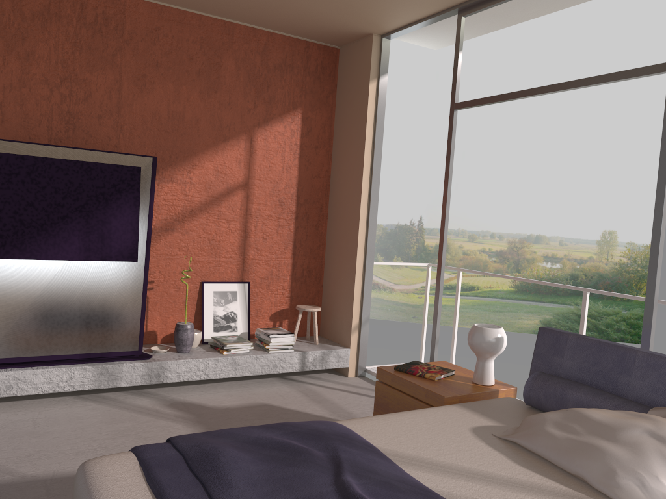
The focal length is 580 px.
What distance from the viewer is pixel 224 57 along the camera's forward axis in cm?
511

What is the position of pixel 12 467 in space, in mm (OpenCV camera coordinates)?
(-1741, 1184, 3129)

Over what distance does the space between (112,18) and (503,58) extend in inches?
755

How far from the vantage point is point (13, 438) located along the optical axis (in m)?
3.50

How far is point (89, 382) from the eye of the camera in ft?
13.8

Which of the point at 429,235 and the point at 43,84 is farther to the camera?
the point at 429,235

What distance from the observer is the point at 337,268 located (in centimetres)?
560

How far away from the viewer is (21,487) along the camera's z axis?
2919 mm

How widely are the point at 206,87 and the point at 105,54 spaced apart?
0.85 meters

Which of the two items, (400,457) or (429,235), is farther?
(429,235)

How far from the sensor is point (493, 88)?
21.3 m

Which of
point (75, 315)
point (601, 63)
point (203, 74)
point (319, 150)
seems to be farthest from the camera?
point (601, 63)

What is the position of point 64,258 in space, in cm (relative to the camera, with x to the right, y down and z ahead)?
(-194, 7, 417)

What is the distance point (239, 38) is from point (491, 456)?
422 centimetres

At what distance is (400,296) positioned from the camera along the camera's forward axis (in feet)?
72.8

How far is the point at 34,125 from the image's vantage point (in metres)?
4.40

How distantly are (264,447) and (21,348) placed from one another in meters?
2.70

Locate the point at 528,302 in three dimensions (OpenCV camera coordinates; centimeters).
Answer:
(727, 197, 2147)

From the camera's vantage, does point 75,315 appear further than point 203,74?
No

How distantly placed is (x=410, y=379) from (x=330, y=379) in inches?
78.4

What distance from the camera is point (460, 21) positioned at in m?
4.44

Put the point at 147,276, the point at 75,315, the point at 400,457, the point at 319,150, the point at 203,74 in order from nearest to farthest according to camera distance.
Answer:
the point at 400,457 → the point at 75,315 → the point at 147,276 → the point at 203,74 → the point at 319,150

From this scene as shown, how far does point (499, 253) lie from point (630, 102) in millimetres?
7037
